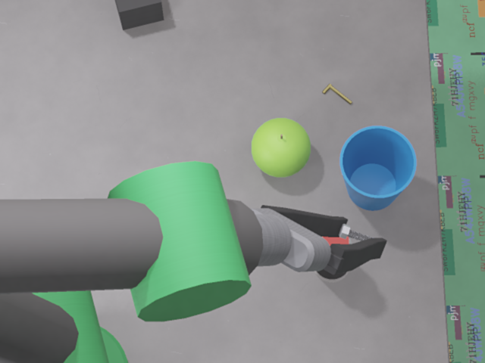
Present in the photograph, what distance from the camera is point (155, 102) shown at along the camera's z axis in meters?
1.848

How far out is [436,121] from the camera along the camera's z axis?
259.0 centimetres

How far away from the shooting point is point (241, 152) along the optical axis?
182.7 cm

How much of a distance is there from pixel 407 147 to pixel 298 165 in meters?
0.128

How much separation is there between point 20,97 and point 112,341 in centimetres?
33.4

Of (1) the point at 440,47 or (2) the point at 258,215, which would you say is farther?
(1) the point at 440,47

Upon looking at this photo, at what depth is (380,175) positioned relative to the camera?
5.945 ft

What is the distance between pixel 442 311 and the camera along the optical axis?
5.783ft

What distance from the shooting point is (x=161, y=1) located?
1834mm

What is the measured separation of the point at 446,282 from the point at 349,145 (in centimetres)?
81.0

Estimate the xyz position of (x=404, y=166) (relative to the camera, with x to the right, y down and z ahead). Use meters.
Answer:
(0.186, -0.017, 1.767)

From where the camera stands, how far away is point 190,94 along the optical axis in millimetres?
1851

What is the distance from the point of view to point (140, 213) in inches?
48.00

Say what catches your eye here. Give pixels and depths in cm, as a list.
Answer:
- bolt [352, 234]: 149.8 cm

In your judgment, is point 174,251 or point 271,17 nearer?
point 174,251

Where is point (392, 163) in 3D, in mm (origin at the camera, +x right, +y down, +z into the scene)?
(175, -21, 1797)

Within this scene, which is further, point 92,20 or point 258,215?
point 92,20

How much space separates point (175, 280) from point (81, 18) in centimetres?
74.8
